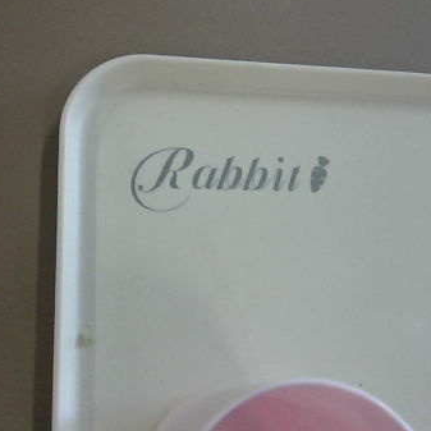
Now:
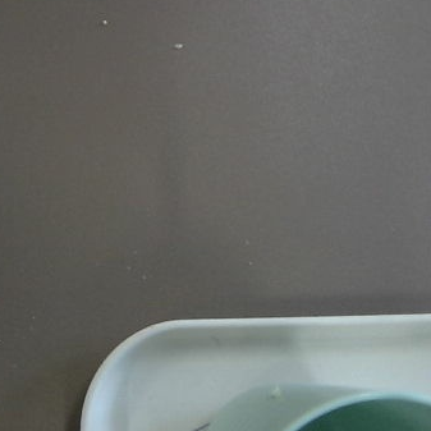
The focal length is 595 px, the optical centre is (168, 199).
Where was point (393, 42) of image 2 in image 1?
out of view
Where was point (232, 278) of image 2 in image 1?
[188, 41]
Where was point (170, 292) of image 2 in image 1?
[136, 47]
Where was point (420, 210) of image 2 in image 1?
[344, 4]
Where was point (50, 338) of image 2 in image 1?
[31, 73]
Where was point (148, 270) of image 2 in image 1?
[117, 28]
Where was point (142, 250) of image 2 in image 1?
[112, 11]
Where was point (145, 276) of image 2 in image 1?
[114, 33]
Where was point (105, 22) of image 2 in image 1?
out of view
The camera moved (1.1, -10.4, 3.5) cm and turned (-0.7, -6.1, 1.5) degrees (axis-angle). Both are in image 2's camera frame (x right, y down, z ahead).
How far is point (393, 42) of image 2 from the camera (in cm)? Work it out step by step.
Same point in image 1: out of view, so can't triangulate
Depth ≈ 25.3 cm
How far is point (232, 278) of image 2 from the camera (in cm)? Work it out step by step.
Same point in image 1: (188, 41)
Lens distortion: small
With the camera's turn undone = (188, 41) rotated by (0.7, 6.1, -1.5) degrees = (248, 30)
Shift in y = 30 - 278 = -248 px
Pixels from centre = 30 - 199 = -169 px
Depth = (focal length × move down - pixels from centre × move ahead) / shift = (595 × (-10.4) - (-169) × 3.5) / (-248) = (-6188 - (-591.5)) / (-248) = -5596.5 / (-248) = 22.6 cm
